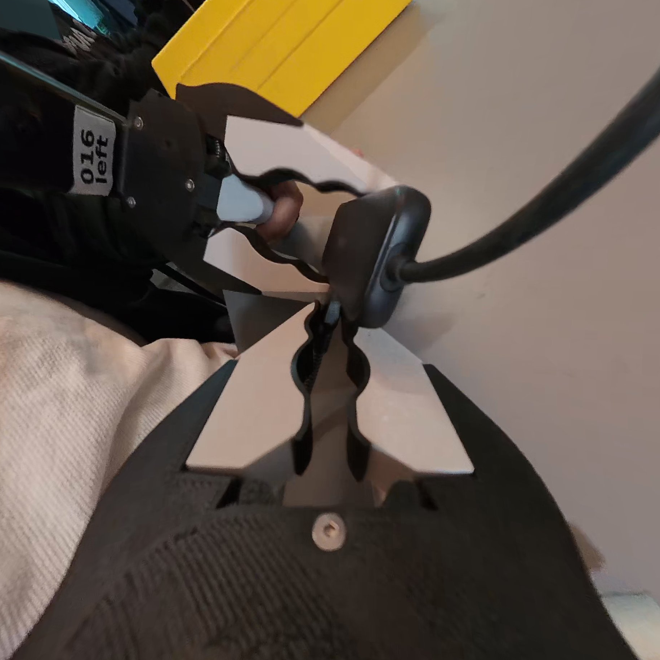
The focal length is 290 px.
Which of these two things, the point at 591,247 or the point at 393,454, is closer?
the point at 393,454

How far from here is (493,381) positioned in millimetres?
140

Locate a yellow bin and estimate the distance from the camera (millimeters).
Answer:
(281, 41), 289 millimeters

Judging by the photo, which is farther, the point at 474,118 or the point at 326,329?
the point at 474,118

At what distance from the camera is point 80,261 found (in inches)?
10.92

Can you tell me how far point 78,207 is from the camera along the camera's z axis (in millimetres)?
281

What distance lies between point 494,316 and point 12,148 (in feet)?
0.70

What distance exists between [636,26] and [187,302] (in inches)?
17.57

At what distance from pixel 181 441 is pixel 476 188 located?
0.21m

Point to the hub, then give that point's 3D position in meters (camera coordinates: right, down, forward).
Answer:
(375,254), at (0.013, -0.022, 0.084)

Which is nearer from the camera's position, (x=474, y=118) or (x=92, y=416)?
(x=92, y=416)

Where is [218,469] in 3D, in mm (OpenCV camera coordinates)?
(-24, 31, 64)

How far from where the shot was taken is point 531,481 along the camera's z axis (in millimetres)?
61

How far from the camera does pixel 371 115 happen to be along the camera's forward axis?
281mm

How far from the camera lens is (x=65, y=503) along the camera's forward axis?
146mm

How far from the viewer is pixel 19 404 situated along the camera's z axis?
0.529ft

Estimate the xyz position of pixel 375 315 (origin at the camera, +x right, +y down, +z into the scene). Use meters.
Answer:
(0.013, -0.004, 0.082)

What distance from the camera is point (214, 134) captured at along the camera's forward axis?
15.0 cm

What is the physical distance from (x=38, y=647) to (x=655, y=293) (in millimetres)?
208
